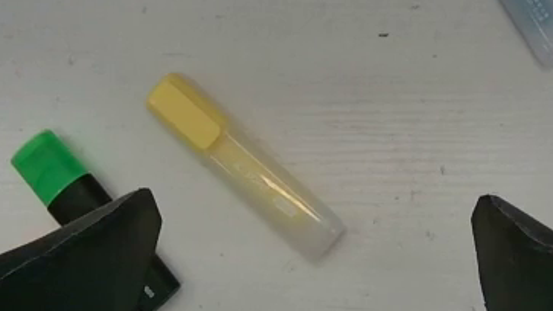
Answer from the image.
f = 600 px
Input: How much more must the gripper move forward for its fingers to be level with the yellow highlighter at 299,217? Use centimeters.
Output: 6.8 cm in the pointing direction.
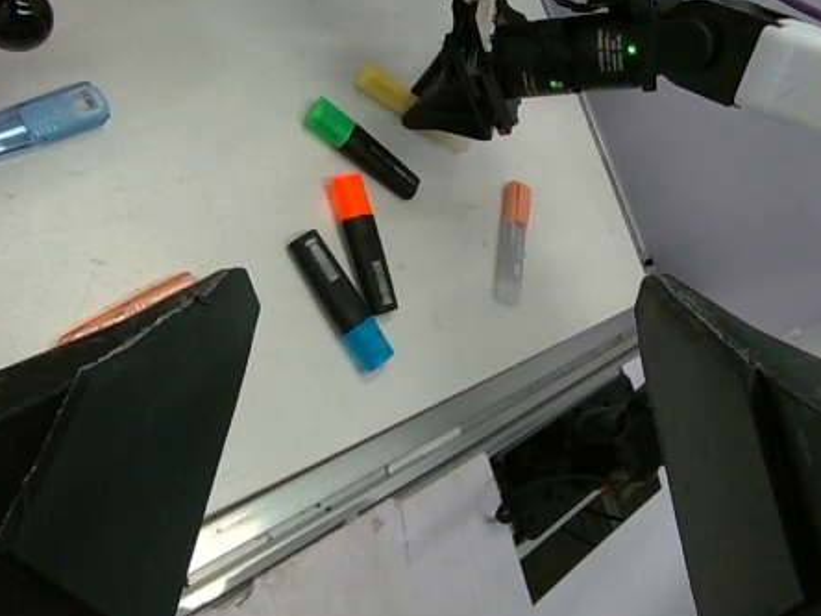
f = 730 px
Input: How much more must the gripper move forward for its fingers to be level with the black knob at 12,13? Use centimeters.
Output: 17.2 cm in the pointing direction.
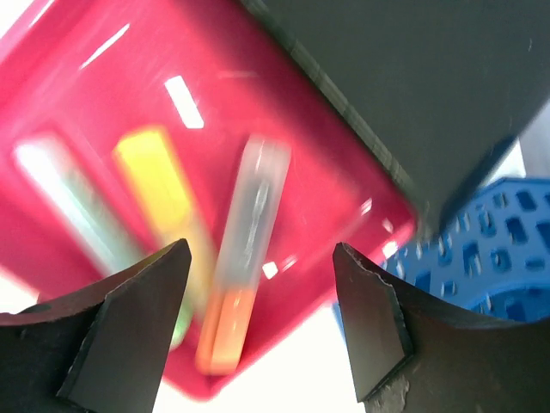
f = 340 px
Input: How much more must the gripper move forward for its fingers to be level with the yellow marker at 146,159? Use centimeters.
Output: 3.4 cm in the pointing direction.
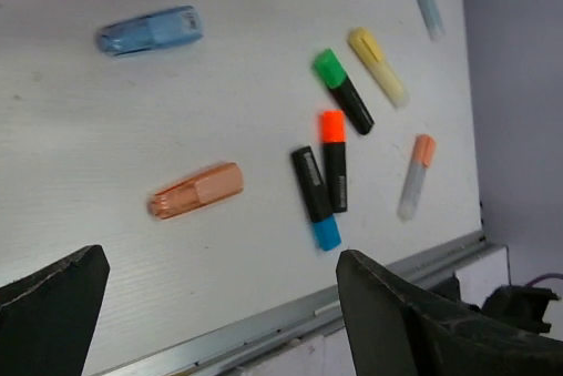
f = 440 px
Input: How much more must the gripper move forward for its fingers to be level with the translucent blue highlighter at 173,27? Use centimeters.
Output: 23.0 cm in the pointing direction.
